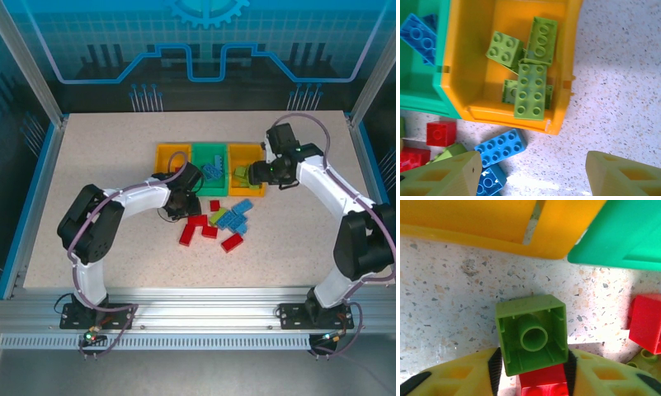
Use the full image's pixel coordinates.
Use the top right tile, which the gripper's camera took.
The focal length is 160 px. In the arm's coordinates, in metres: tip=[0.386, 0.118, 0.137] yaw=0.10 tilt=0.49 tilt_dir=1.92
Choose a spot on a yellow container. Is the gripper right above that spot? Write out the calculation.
Yellow container: at (473, 61)
Going straight down, the gripper lands at: (543, 131)
Offset right in the picture ≈ -0.082 m
Offset up in the picture ≈ 0.083 m
Picture right, in the arm's axes = (cos(yaw), sin(yaw)) = (cos(0.10), sin(0.10)) = (0.995, 0.100)
Picture up, in the arm's axes = (-sin(yaw), cos(yaw)) = (-0.100, 0.995)
Move = offset right · picture right + offset up · picture up = -0.082 · (0.995, 0.100) + 0.083 · (-0.100, 0.995) = (-0.090, 0.074) m
Goal = tip + move = (0.386, 0.118) + (-0.090, 0.074) = (0.296, 0.192) m
Distance to move = √((-0.090)² + 0.074²) = 0.117 m
Lined up (within 0.02 m)? 0.117 ≥ 0.02, so no
